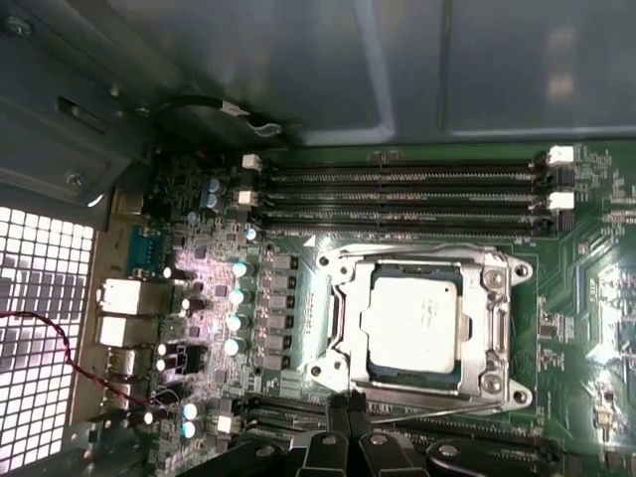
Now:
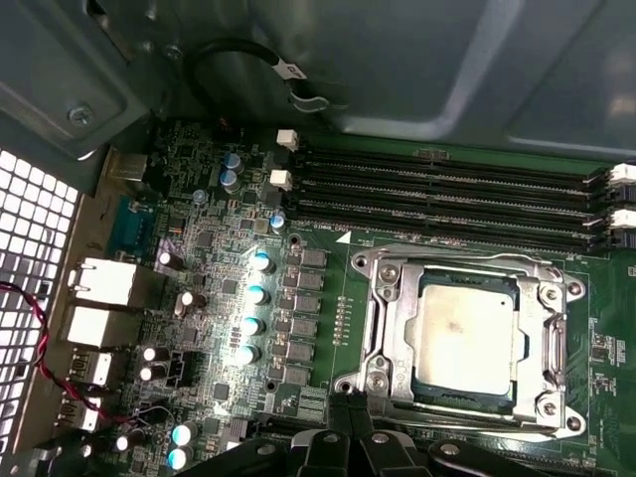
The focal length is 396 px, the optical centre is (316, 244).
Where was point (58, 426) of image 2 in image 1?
[104, 406]
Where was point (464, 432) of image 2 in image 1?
[417, 406]
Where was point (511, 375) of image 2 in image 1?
[456, 355]
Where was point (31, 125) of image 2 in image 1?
[43, 192]
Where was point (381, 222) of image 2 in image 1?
[340, 224]
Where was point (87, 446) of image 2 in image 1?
[125, 420]
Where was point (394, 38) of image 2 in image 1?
[302, 74]
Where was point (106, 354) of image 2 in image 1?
[131, 351]
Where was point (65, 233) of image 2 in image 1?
[87, 262]
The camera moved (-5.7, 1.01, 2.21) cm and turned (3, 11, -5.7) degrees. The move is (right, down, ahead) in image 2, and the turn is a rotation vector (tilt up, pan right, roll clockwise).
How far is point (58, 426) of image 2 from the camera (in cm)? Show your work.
Match in image 1: (104, 406)
Lens distortion: small
Corrected for the turn = (104, 406) rotated by (-3, -11, 5.7) degrees = (-33, 426)
Parallax in x = -33 - 58 = -91 px
Pixels from centre = -33 - 316 = -349 px
Depth = (focal length * move right - pixels from centre * move ahead) / parallax = (396 * (-5.7) - (-349) * 2.21) / (-91) = (-2257.2 - (-771.29)) / (-91) = -1485.91 / (-91) = 16.3 cm
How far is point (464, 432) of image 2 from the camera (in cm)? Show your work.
Match in image 1: (417, 406)
Lens distortion: small
Corrected for the turn = (417, 406) rotated by (-3, -11, 5.7) degrees = (323, 432)
Parallax in x = 323 - 464 = -141 px
Pixels from centre = 323 - 316 = 7 px
Depth = (focal length * move right - pixels from centre * move ahead) / parallax = (396 * (-5.7) - 7 * 2.21) / (-141) = (-2257.2 - 15.47) / (-141) = -2272.67 / (-141) = 16.1 cm
